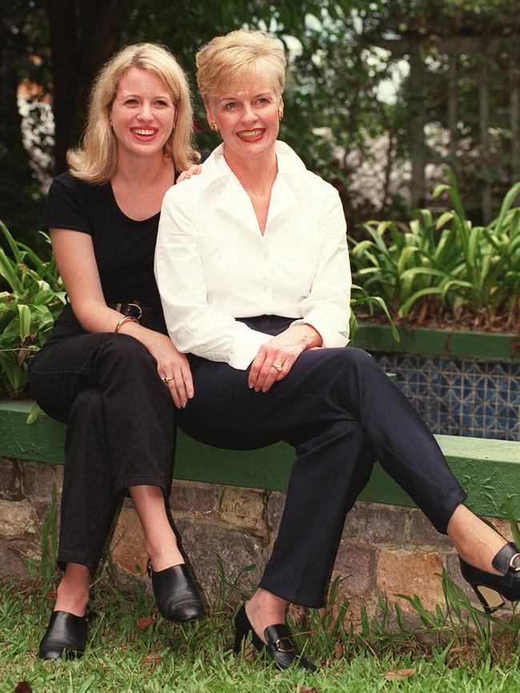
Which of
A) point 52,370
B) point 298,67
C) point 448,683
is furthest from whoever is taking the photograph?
point 298,67

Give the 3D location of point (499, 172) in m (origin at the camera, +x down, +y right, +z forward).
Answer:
(-1.51, 2.08, 8.48)

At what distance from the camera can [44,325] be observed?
10.6ft

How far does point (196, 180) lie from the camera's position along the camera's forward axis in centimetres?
273

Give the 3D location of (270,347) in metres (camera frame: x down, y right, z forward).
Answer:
(0.00, 0.03, 2.50)

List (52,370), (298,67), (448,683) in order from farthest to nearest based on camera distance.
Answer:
(298,67)
(52,370)
(448,683)

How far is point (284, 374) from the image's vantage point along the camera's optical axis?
249 centimetres

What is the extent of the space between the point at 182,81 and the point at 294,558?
1.41 meters

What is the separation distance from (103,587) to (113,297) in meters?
0.88

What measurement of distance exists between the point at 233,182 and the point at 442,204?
6.46 metres

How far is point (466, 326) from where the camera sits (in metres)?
4.35

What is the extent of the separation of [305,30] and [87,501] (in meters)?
4.96

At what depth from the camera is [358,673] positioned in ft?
7.88

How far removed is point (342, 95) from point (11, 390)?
5551mm

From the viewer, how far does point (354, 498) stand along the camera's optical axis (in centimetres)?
248

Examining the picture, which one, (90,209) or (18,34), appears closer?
(90,209)

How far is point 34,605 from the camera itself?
2.88 meters

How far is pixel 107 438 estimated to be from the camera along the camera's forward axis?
2.52 meters

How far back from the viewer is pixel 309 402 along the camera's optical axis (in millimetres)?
2469

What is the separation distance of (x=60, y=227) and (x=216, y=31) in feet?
12.8

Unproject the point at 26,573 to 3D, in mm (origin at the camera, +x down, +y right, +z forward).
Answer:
(713, -733, 3074)

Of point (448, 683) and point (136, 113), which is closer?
point (448, 683)

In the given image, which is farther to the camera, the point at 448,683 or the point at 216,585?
the point at 216,585
